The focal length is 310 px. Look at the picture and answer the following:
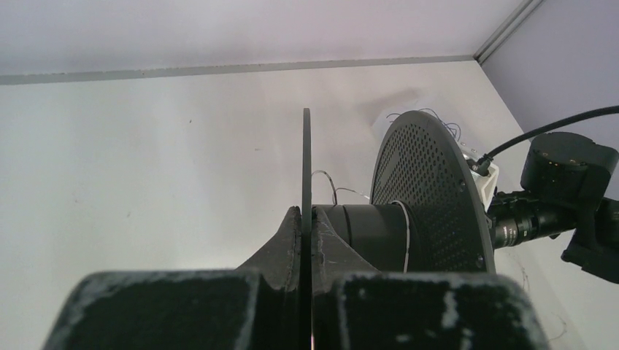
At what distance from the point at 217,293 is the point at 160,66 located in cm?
65.2

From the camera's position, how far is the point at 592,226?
0.308m

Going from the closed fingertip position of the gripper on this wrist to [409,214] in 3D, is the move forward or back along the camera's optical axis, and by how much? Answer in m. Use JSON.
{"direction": "forward", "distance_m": 0.027}

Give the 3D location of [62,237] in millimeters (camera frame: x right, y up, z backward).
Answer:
(-332, -82, -415)

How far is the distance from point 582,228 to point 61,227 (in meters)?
0.621

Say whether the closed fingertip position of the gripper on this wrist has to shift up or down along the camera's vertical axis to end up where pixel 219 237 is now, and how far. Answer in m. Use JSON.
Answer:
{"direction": "down", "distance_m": 0.074}

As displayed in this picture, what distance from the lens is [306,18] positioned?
59.0 cm

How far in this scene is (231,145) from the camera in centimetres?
54.2

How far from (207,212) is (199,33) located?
31.7 centimetres

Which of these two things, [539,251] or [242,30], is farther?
[539,251]

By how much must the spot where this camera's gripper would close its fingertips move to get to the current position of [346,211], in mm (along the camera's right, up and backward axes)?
(22, -3, -36)

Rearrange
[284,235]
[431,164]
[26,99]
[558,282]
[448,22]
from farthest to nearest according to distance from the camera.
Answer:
[448,22], [558,282], [26,99], [431,164], [284,235]

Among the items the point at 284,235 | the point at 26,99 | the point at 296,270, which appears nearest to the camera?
the point at 296,270

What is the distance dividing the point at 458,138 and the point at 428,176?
599mm

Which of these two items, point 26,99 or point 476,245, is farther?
point 26,99

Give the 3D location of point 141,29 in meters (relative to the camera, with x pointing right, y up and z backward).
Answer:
(-0.277, 0.239, -0.507)

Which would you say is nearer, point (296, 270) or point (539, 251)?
point (296, 270)

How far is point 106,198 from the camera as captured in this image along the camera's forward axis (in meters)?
0.451

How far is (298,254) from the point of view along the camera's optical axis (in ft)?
0.298

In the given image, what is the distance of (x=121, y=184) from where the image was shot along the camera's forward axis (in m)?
0.465

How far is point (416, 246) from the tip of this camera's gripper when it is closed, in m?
0.062

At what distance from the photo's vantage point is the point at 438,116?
0.698 meters

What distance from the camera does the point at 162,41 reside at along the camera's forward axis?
53.9 cm

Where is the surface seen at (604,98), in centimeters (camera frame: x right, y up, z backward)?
(61.9, 16.3, -65.6)

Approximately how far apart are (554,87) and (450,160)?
32.09 inches

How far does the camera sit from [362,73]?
2.332ft

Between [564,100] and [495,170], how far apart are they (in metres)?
0.606
